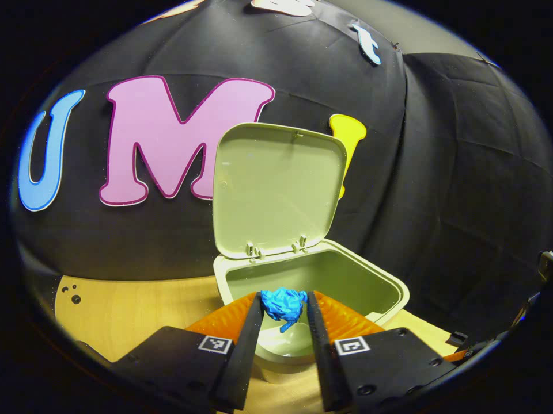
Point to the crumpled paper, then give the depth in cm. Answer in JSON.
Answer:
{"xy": [284, 306], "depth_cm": 11.8}

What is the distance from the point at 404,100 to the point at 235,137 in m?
0.745

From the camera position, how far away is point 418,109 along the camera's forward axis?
0.456m

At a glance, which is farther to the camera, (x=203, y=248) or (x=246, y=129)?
(x=203, y=248)

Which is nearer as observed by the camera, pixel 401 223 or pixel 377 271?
pixel 377 271

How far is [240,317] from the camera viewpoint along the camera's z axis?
0.312 feet

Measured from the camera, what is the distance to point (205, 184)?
36.2 centimetres

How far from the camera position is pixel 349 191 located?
0.547m

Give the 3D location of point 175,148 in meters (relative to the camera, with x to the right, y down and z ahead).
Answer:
(-0.195, -0.131, 0.303)

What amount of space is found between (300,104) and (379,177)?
0.418m

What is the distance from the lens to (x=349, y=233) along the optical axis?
65.4 centimetres

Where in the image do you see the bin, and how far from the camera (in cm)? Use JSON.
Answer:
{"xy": [397, 284], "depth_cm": 19.1}

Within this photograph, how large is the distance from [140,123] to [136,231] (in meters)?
0.268

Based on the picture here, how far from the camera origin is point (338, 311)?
96mm

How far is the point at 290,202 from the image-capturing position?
0.249 meters

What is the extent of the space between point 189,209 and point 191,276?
27.3cm

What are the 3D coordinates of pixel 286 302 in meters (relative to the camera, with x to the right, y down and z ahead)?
(0.007, 0.082, 0.121)

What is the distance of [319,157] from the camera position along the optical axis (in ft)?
0.780

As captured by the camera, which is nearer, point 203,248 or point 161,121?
point 161,121
